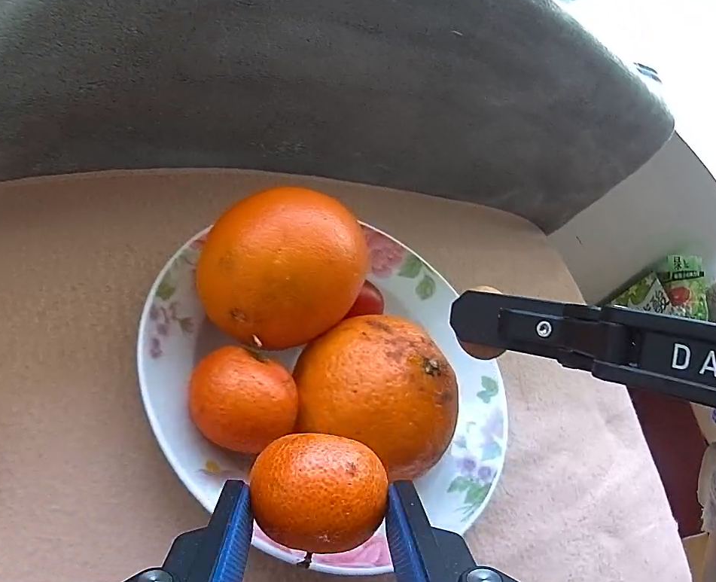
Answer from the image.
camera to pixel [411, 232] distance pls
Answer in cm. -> ~31 cm
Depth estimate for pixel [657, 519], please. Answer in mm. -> ~285 mm
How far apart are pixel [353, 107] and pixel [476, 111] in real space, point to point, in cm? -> ~8 cm
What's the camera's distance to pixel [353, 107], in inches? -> ~9 in
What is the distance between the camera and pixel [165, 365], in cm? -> ~16 cm
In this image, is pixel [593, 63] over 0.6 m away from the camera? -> no
